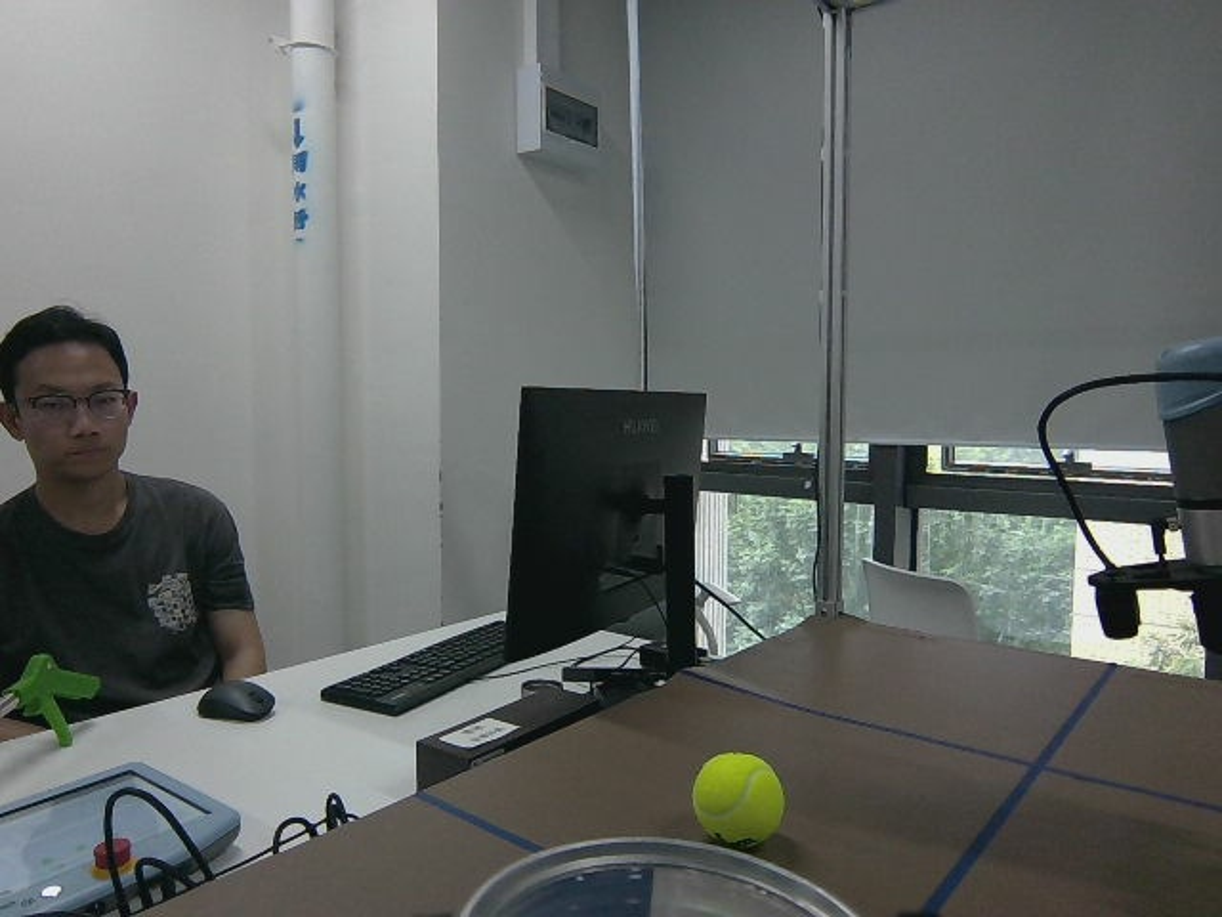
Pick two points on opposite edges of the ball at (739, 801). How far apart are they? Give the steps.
Actual size ≈ 6.6 cm
Endpoints: (694, 801), (783, 801)
Apparent size = 783 - 694 = 89 px
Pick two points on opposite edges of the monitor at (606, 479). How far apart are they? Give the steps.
Actual size ≈ 32.1 cm
Endpoints: (600, 630), (611, 391)
Apparent size = √((611 - 600)² + (630 - 391)²) = 239 px
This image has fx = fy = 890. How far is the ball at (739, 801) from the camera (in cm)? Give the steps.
Depth = focal length × actual size / apparent size = 890 × 6.6 / 89 = 66.0 cm
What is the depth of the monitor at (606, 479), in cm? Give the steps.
Depth = focal length × actual size / apparent size = 890 × 32.1 / 239 = 119.5 cm
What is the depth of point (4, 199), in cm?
212.5
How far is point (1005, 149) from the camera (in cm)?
234.0
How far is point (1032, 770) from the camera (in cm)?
80.2
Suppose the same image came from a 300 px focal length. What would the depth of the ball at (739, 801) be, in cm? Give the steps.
Depth = focal length × actual size / apparent size = 300 × 6.6 / 89 = 22.2 cm
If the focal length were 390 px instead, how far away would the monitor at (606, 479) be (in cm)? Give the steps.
Depth = focal length × actual size / apparent size = 390 × 32.1 / 239 = 52.4 cm
